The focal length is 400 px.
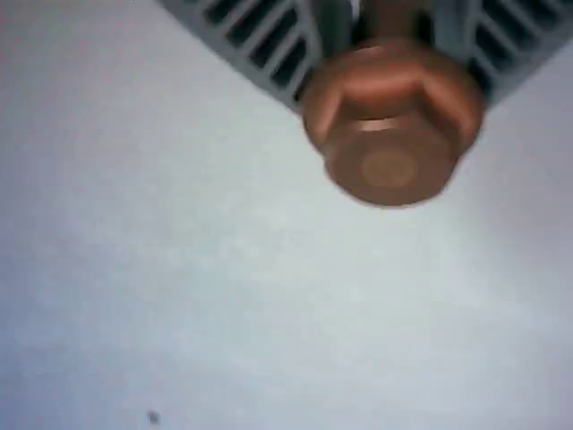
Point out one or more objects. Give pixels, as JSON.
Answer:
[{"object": "bolt", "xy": [387, 134]}]

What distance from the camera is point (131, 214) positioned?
191 millimetres

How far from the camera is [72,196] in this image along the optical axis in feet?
0.613

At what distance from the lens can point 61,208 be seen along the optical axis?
189 millimetres
